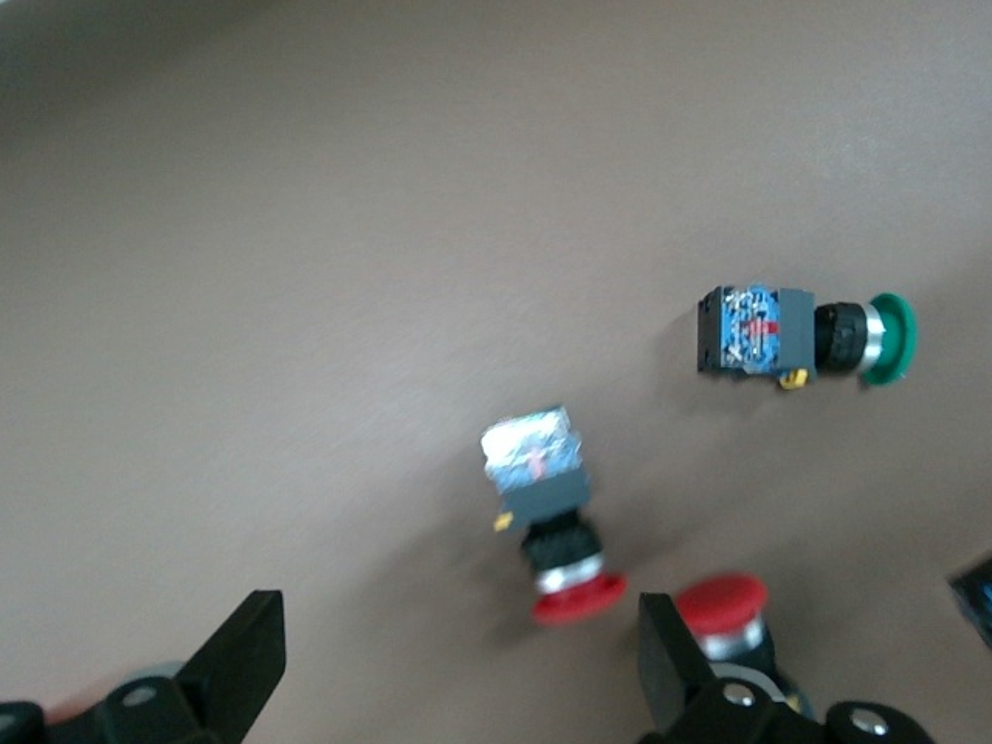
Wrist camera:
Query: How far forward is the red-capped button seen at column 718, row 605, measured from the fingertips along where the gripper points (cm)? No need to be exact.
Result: Around 7 cm
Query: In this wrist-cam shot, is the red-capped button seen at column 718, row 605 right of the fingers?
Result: Yes
